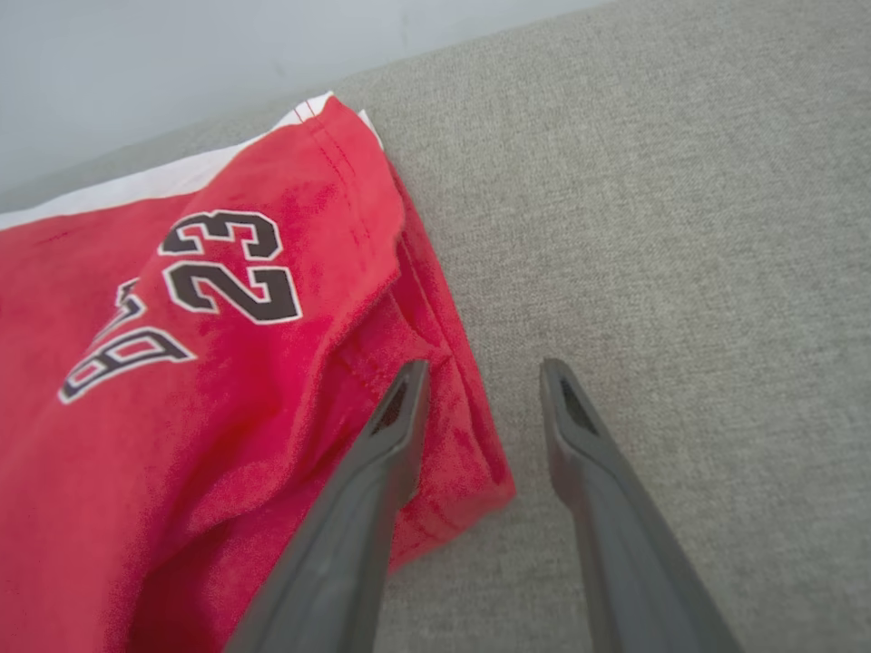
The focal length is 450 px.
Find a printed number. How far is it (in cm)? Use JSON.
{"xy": [146, 345], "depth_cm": 9.2}
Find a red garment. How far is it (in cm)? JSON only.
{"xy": [122, 482], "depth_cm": 8.1}
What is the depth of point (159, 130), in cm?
36.0
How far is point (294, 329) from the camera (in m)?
0.111
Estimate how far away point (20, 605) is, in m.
0.073
